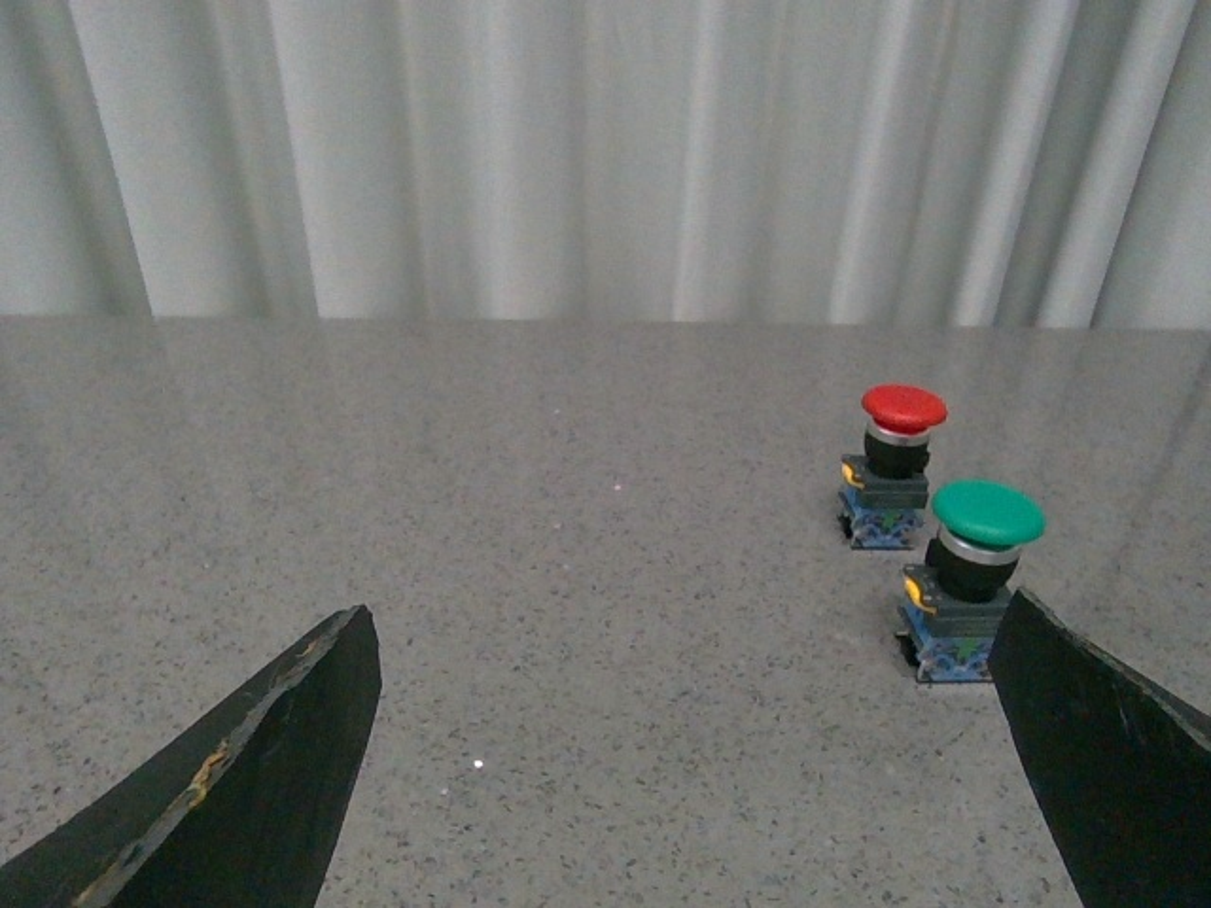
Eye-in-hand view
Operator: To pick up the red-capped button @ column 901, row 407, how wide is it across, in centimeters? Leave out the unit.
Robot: 3.5
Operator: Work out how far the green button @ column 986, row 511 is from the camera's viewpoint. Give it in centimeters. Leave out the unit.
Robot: 27.1
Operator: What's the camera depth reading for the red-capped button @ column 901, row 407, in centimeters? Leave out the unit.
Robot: 34.6
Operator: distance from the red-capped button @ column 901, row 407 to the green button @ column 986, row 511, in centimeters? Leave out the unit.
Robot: 8.6
